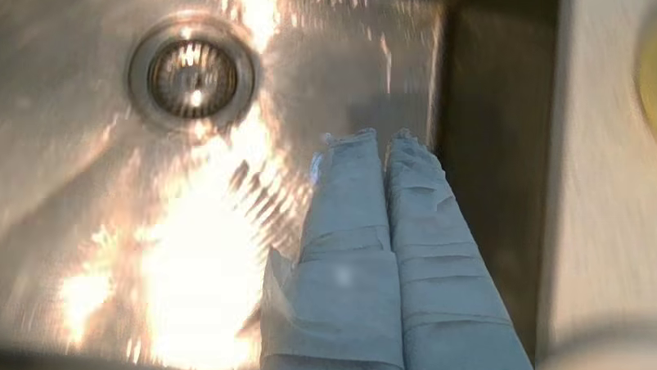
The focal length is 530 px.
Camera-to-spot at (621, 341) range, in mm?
Around 279 mm.
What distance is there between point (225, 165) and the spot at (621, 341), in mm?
Around 361 mm.
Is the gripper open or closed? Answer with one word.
Closed
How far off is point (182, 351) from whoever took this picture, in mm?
Around 483 mm.
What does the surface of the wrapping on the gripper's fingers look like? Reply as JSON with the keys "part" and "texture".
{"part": "gripper fingers", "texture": "wrinkled, overlapping layers of tape-like material with ragged edges"}
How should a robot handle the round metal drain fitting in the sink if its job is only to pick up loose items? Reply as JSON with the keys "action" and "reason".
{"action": "leave it in place and do not pull on it", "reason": "it looks like part of the sink rather than a loose item"}
